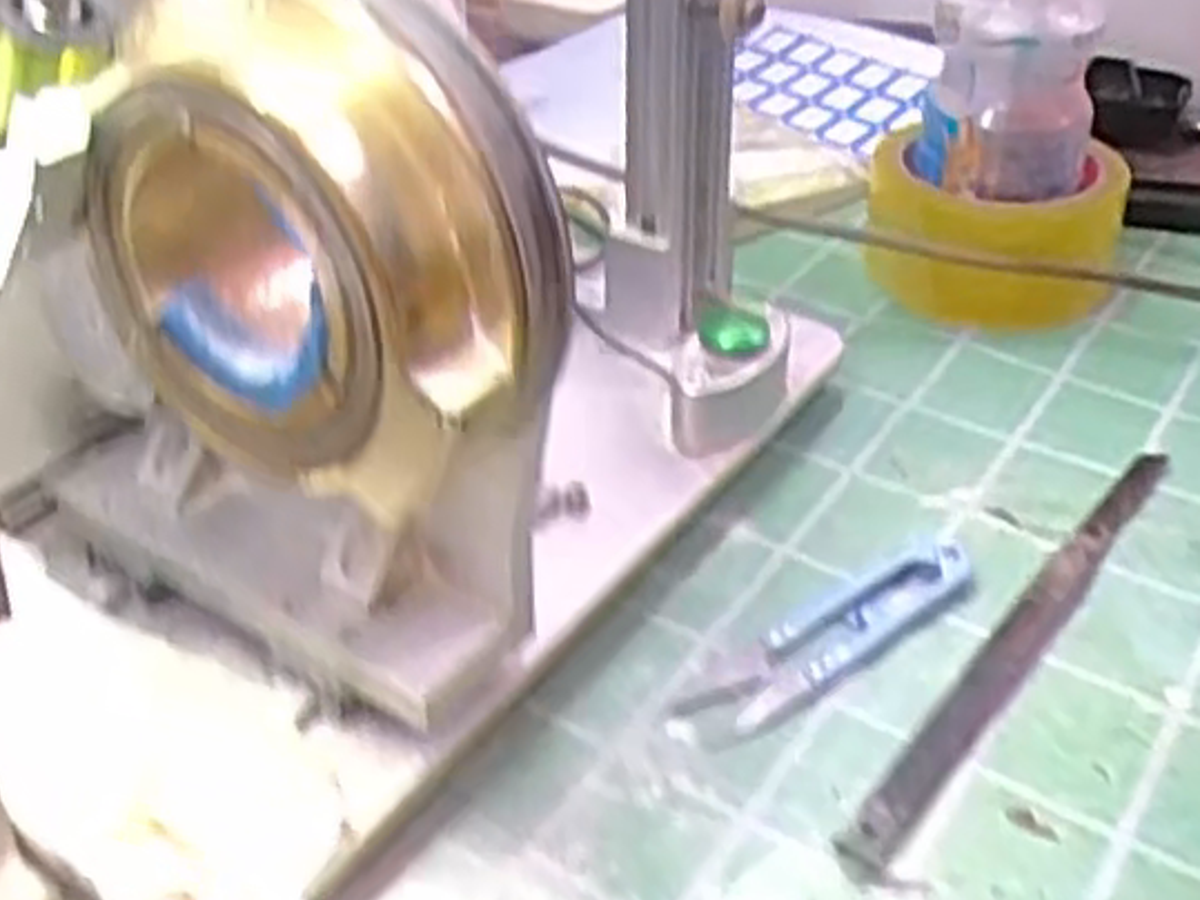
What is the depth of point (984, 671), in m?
0.39
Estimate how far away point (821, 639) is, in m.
0.39
